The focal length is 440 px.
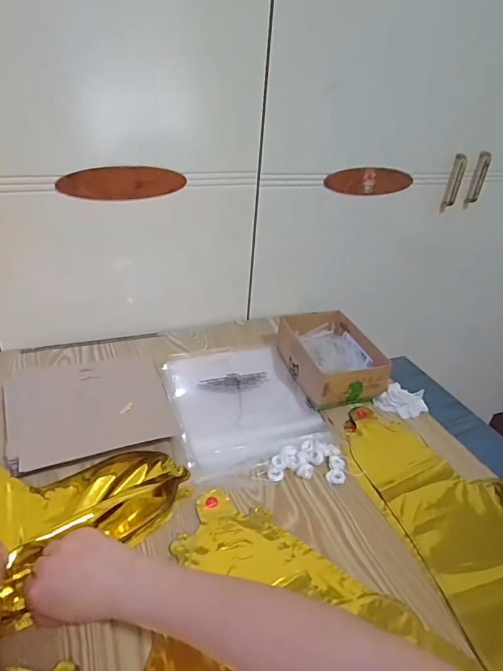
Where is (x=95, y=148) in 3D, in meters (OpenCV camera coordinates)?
(-0.245, -0.292, 0.697)

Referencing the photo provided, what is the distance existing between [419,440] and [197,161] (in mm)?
566

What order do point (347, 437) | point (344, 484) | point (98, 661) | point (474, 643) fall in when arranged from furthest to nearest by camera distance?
point (347, 437), point (344, 484), point (474, 643), point (98, 661)

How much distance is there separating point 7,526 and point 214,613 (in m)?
0.282

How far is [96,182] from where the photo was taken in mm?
682

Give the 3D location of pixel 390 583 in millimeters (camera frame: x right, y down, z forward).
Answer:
(150, 269, 468)

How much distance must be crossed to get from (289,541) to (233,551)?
0.218 ft

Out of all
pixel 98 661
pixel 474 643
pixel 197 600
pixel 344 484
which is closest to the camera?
pixel 197 600

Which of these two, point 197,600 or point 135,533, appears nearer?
point 197,600

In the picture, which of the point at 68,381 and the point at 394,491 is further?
the point at 68,381

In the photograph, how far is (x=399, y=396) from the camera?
71.6 cm

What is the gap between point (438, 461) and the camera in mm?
617

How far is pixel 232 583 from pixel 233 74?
26.40 inches

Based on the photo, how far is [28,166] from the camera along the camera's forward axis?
0.659 m

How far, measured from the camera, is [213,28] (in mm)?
627

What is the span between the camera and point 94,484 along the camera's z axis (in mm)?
532

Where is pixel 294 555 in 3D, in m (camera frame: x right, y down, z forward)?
(0.047, 0.244, 0.482)

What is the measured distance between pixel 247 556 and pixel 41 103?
67.0 cm

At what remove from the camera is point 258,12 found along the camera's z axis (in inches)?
24.77

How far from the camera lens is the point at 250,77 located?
681 millimetres

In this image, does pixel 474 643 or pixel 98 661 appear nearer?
pixel 98 661

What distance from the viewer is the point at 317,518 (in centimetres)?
52.7

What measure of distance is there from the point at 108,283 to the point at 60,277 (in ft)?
0.250
